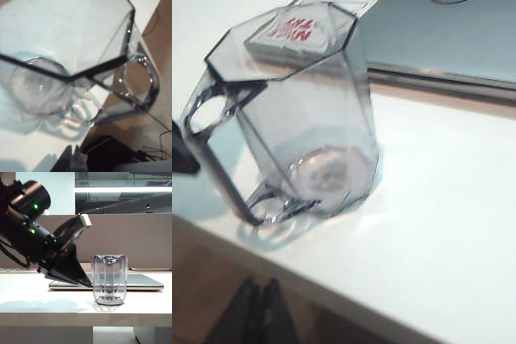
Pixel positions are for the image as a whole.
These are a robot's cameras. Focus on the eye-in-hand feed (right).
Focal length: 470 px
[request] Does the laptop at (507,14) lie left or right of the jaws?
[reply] My answer: right.
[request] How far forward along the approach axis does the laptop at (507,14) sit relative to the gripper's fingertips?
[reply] Around 28.2 cm to go.
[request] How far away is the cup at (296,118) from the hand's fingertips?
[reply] It measures 13.4 cm.
